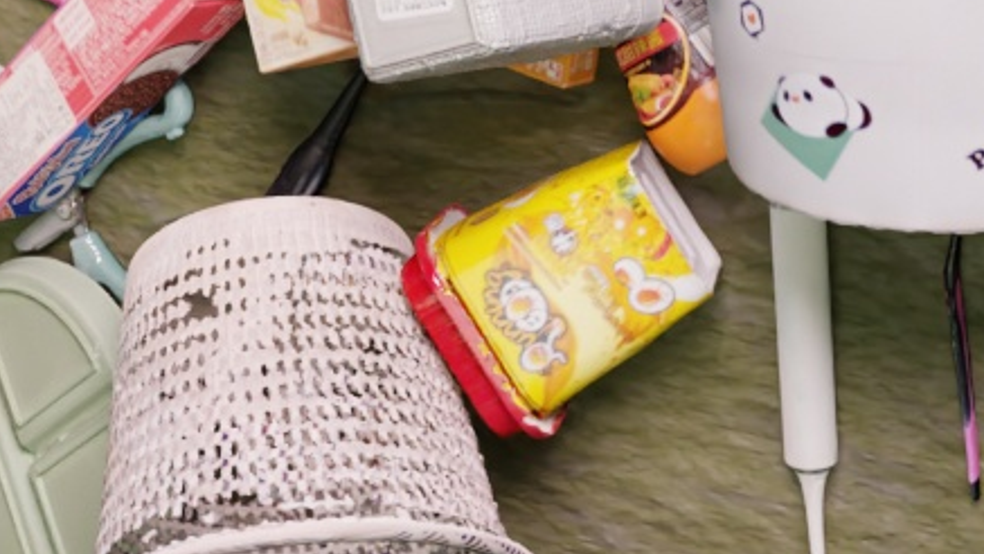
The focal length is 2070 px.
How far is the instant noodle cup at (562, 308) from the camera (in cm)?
100.7
